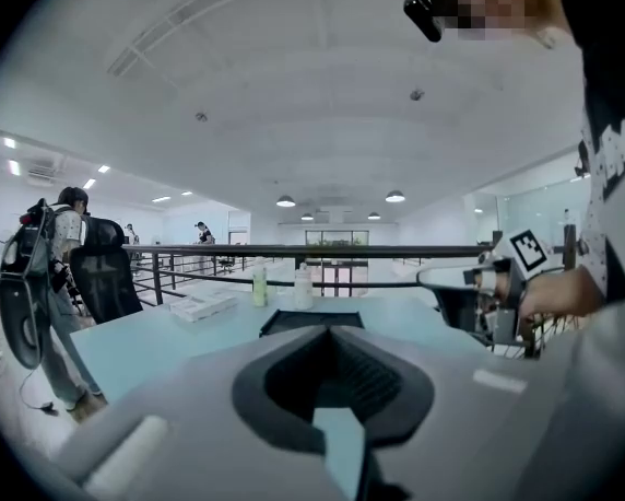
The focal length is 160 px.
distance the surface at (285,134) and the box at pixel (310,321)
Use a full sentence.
distance from the surface at (285,134) to the box at pixel (310,321) is roughly 395.1 cm
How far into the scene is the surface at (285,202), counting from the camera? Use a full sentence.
The distance between the lens and the surface at (285,202) is 433.7 cm.
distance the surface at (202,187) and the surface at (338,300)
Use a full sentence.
Measured in 3D, the distance from the surface at (202,187) to the surface at (338,300) is 382.3 cm.
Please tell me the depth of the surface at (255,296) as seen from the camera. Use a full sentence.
From the viewpoint of this photo, the surface at (255,296) is 70.1 cm away.
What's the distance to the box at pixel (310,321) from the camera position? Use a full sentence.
Looking through the camera, the box at pixel (310,321) is about 43.8 cm away.
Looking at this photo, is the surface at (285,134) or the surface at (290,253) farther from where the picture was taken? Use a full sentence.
Between the surface at (285,134) and the surface at (290,253), the more distant from the lens is the surface at (285,134).
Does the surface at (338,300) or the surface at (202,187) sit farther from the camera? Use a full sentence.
Depth comparison of the surface at (338,300) and the surface at (202,187): the farther is the surface at (202,187).
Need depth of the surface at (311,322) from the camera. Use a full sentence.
The surface at (311,322) lies at roughly 43.1 cm from the camera.
